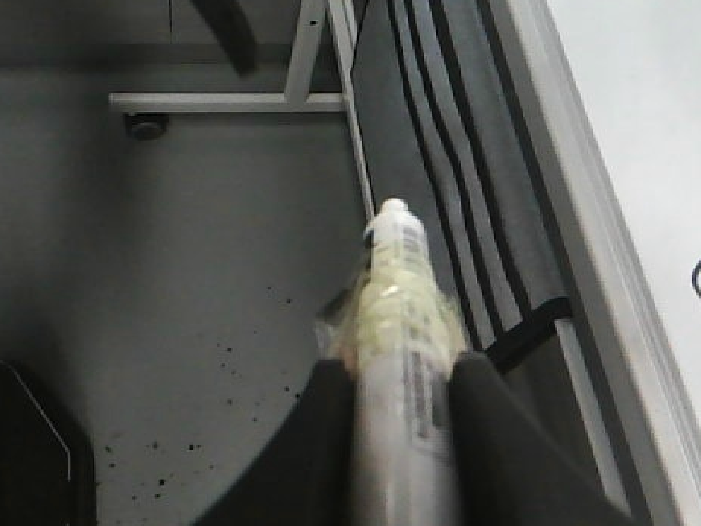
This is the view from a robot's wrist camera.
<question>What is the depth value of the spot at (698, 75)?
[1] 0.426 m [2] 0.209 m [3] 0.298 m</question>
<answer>[3] 0.298 m</answer>
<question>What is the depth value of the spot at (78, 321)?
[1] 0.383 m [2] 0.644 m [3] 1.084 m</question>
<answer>[3] 1.084 m</answer>
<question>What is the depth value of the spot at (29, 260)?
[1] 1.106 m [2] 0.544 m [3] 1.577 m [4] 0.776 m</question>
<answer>[1] 1.106 m</answer>
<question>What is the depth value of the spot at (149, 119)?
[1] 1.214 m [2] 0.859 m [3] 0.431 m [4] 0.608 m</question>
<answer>[1] 1.214 m</answer>
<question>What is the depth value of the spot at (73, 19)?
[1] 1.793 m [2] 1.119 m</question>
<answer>[2] 1.119 m</answer>
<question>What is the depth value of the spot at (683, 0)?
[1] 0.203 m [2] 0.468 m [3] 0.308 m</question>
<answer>[3] 0.308 m</answer>
